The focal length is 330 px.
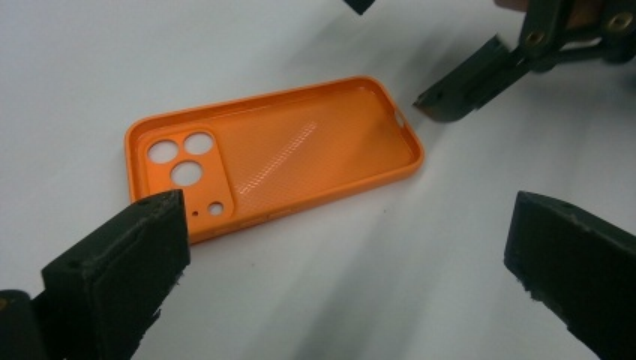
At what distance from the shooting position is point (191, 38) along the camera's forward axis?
23.3cm

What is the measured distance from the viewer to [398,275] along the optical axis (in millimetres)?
158

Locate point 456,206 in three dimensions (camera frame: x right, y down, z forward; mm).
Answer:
(77, 14, 180)

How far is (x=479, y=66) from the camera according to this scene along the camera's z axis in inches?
5.00

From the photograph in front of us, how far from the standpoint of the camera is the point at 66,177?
0.559 ft

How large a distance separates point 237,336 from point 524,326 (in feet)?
0.431

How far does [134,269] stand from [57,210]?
0.134m

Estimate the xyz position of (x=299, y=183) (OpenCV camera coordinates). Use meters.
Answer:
(-0.010, 0.002, 0.178)

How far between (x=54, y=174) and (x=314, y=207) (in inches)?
5.44

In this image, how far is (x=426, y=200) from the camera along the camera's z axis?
0.180 m

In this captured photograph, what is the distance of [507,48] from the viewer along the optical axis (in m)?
0.122

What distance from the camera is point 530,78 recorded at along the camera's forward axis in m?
0.237

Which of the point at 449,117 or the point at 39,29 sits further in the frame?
the point at 39,29

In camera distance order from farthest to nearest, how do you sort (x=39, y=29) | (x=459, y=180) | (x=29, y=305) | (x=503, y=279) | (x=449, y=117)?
(x=39, y=29) → (x=459, y=180) → (x=503, y=279) → (x=449, y=117) → (x=29, y=305)

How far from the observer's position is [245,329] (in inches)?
5.53

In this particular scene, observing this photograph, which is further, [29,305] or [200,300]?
[200,300]

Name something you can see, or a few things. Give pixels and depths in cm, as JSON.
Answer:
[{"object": "case", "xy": [278, 153], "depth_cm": 18.7}]

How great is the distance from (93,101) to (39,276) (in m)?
0.106
